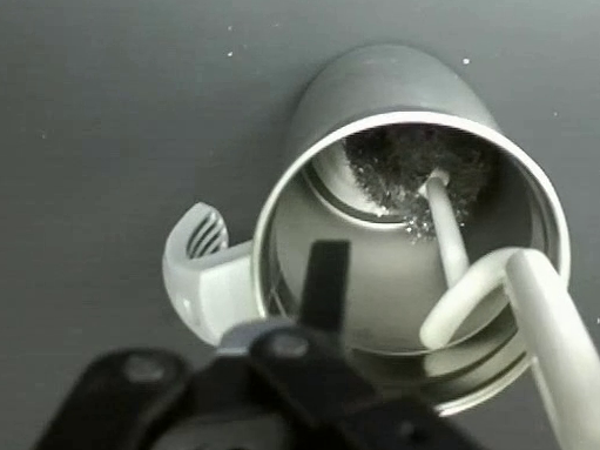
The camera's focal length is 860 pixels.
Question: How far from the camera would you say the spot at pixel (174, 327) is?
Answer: About 485 millimetres

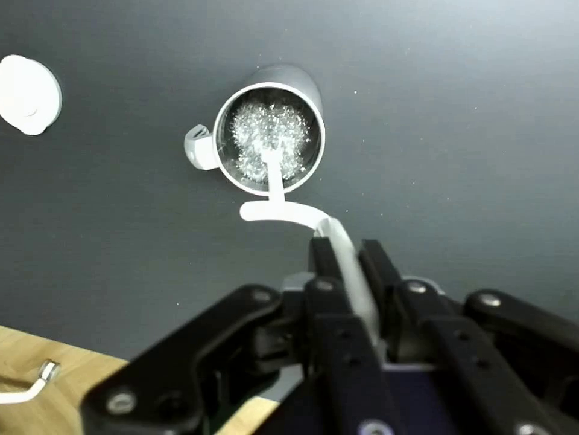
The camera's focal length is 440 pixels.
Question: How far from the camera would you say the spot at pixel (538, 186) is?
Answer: About 579 millimetres

